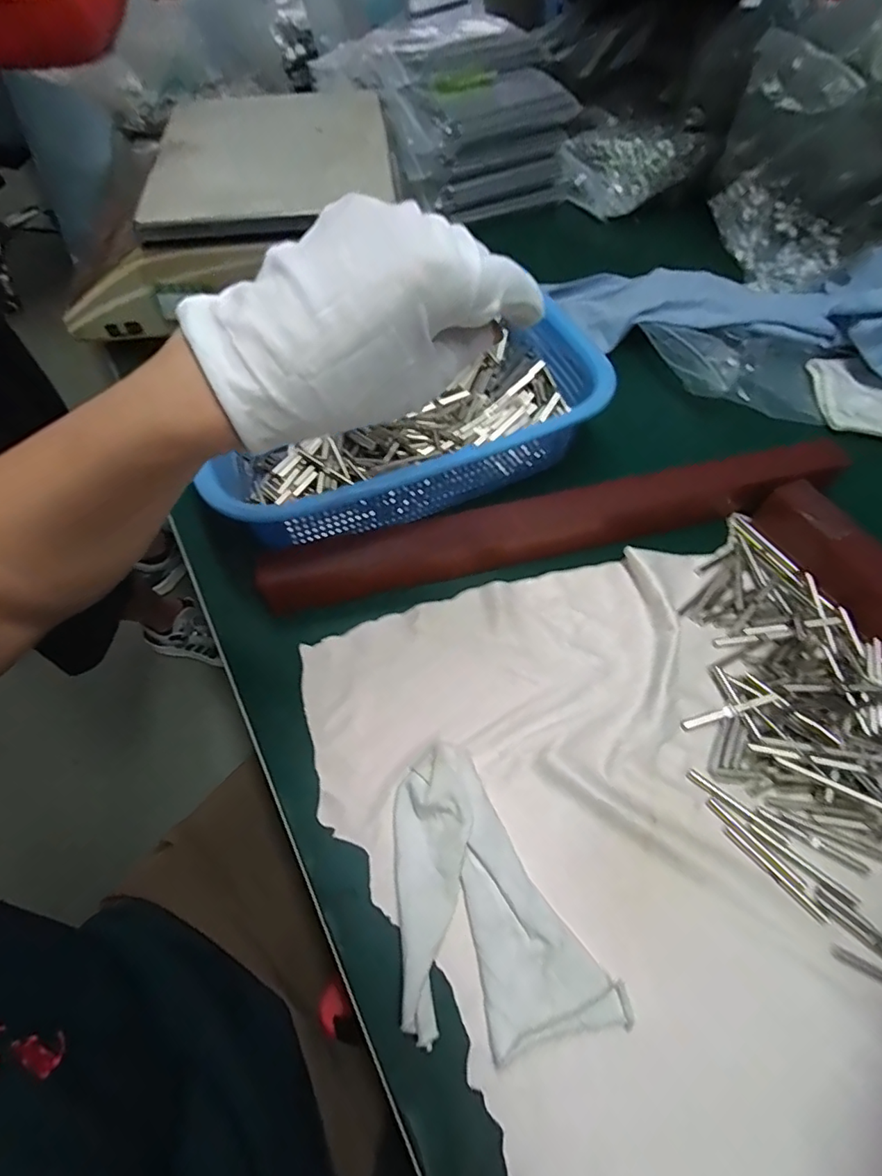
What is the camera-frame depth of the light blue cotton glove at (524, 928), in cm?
25.3
